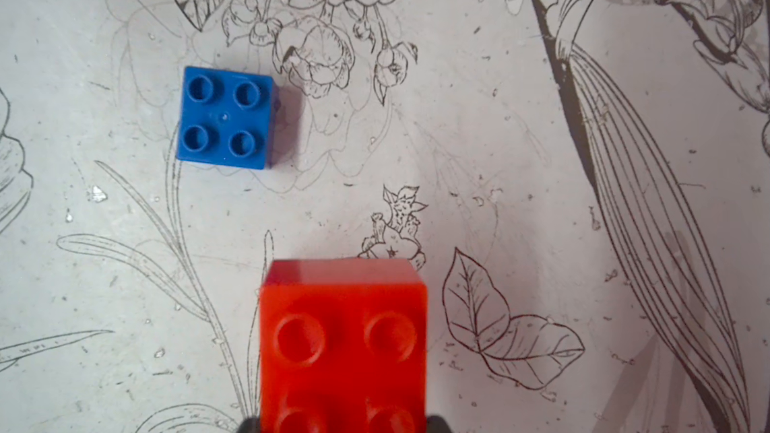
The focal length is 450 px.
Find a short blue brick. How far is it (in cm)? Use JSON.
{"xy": [225, 128], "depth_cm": 16.1}
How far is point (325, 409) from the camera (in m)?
0.081
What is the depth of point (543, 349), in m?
0.186
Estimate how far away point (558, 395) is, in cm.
18.7
